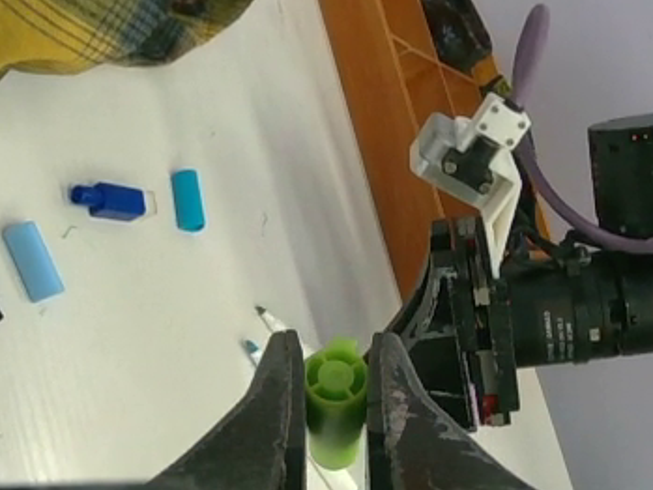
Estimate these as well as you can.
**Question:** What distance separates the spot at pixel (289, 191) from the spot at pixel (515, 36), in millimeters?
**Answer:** 436

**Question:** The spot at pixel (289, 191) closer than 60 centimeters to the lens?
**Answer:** Yep

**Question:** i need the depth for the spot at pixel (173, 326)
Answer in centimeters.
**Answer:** 34.2

